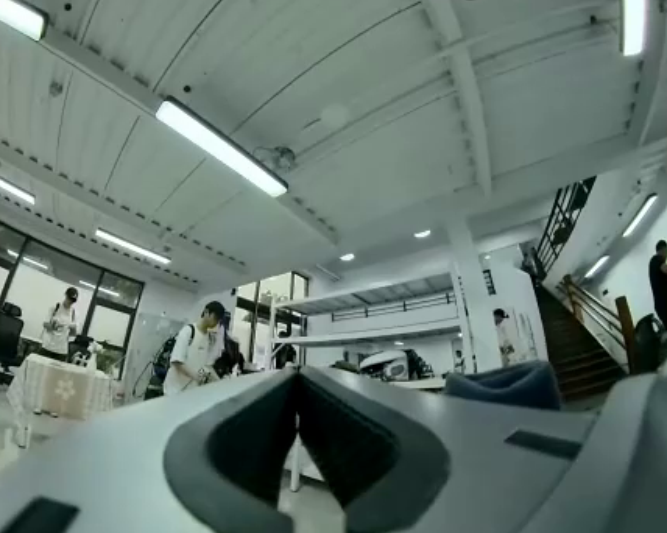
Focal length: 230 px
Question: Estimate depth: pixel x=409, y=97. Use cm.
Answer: The camera is separated from pixel x=409, y=97 by 153.3 cm.

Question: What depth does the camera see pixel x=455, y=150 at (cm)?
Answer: Pixel x=455, y=150 is at a depth of 199.5 cm.

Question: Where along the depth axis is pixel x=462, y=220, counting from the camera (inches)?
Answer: From where the picture was taken, pixel x=462, y=220 is about 94.4 in away.

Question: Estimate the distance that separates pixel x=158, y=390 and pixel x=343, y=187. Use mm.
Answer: In the real scene, pixel x=158, y=390 and pixel x=343, y=187 are separated by 2707 mm, point to point.

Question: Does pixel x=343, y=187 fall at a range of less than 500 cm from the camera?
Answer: Yes.

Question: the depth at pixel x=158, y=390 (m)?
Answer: The depth of pixel x=158, y=390 is 1.613 m.

